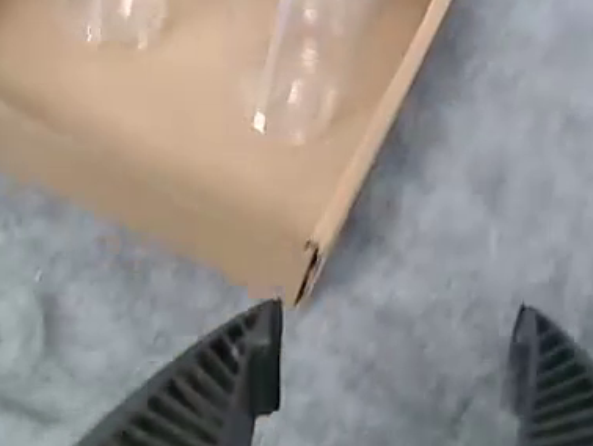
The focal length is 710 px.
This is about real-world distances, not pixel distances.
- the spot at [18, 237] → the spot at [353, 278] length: 0.111 m.
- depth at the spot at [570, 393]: 0.103 m.
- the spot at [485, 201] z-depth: 0.247 m.
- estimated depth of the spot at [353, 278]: 0.234 m.
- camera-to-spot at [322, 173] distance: 0.257 m.
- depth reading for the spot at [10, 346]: 0.231 m.
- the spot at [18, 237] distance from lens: 0.242 m.
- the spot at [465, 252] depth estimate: 0.239 m.
